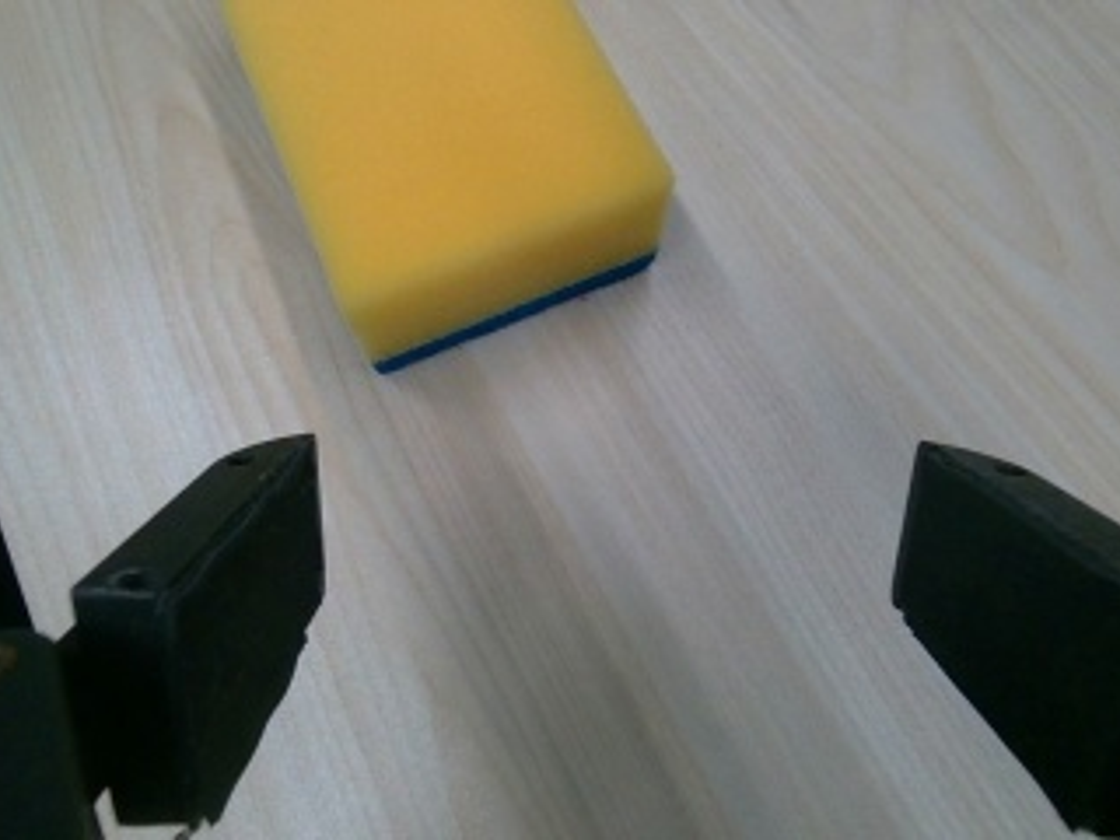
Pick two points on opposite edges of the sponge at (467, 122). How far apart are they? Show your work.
Physical size ≈ 6.7 cm
Opposite edges: (296, 191), (608, 66)
Apparent size = √((608 - 296)² + (191 - 66)²) = 336 px
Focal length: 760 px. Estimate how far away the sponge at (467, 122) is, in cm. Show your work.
Depth = focal length · physical size / apparent size = 760 · 6.7 / 336 = 15.2 cm
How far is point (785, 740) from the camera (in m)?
0.15
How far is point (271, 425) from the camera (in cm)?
16.9
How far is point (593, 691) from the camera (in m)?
0.15
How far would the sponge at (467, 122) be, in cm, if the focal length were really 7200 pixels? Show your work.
Depth = focal length · physical size / apparent size = 7200 · 6.7 / 336 = 143.6 cm
